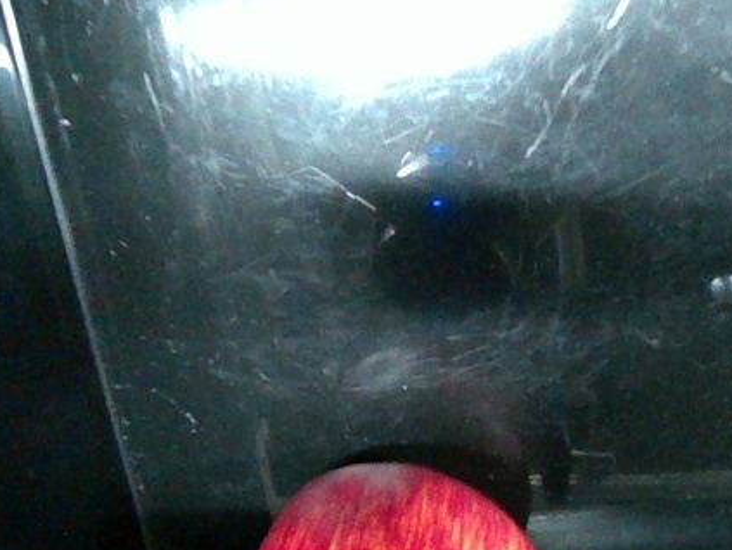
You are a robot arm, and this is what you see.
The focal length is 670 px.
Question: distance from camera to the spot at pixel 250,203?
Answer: 152 mm.

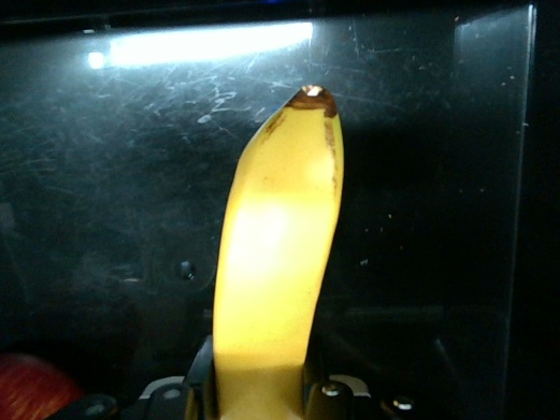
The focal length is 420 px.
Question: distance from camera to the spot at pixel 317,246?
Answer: 124 mm.

